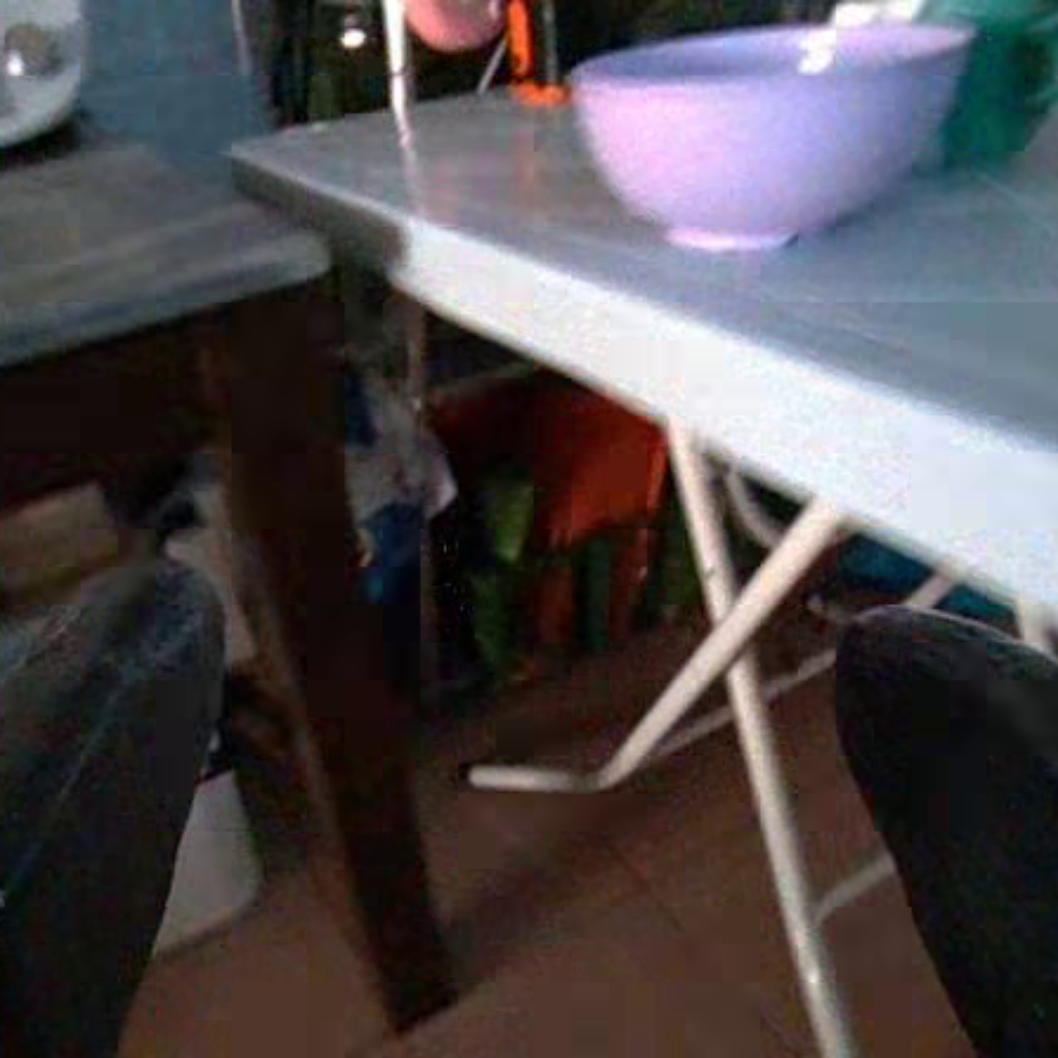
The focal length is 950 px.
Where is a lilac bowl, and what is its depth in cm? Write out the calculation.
Location: (745, 140)
Opposite edges: (594, 156), (944, 119)
Size in the image = √((944 - 594)² + (156 - 119)²) = 352 px
Real size ≈ 12.3 cm
Distance = focal length × real size / size in the image = 950 × 12.3 / 352 = 33.2 cm
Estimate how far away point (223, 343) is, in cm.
45.6
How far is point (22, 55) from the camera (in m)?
0.68
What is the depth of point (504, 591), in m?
1.02
